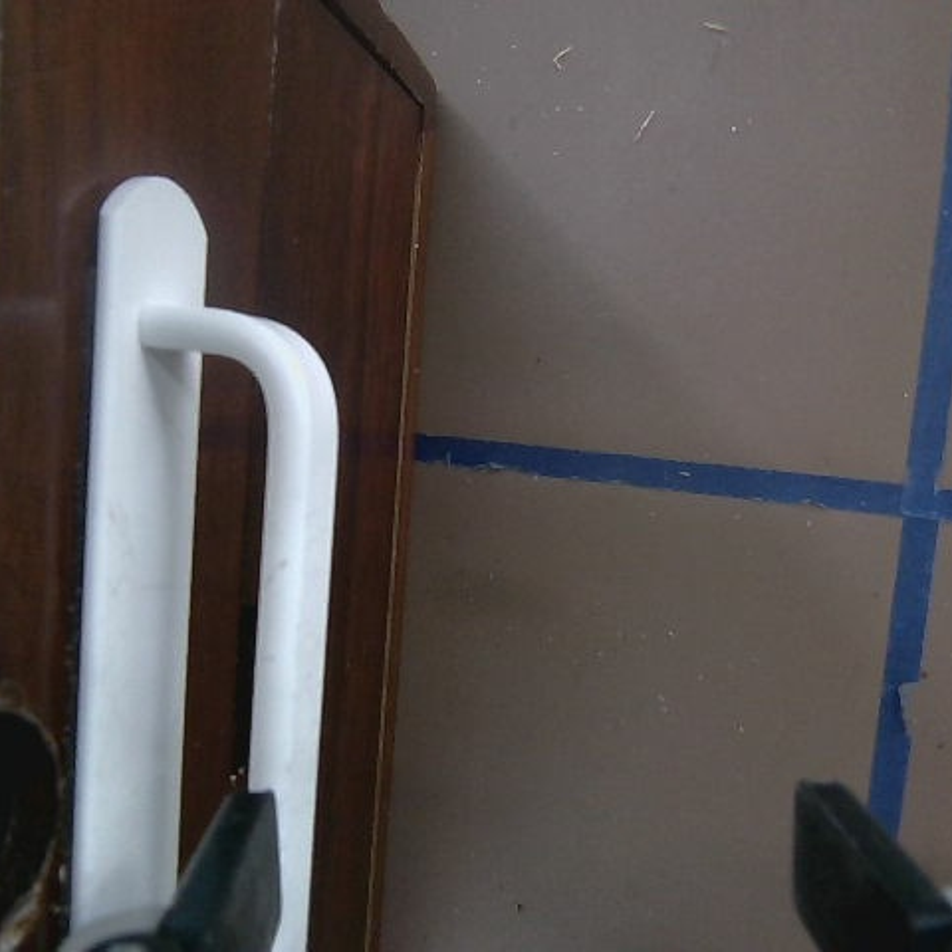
Operator: Before grasping, in my camera's picture, do I need to go up or down to point straight at the white bar handle @ (x=155, y=326)?
Robot: Up.
Operator: Sideways, where's the white bar handle @ (x=155, y=326) compared to the fingertips?
Robot: Left 6.2 cm.
Operator: How much distance separates the camera from the white bar handle @ (x=155, y=326)?
Robot: About 14.9 cm.
